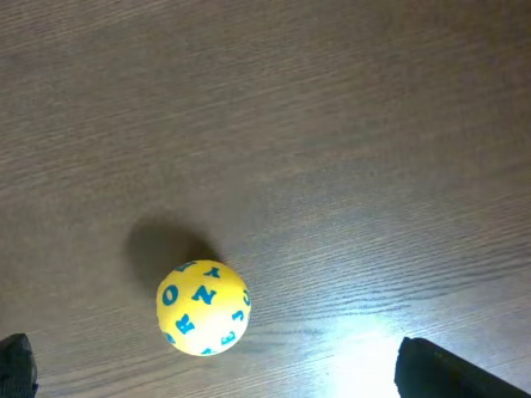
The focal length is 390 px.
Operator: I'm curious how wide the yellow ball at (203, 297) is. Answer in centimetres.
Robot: 6.2
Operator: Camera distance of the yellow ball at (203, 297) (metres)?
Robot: 0.247
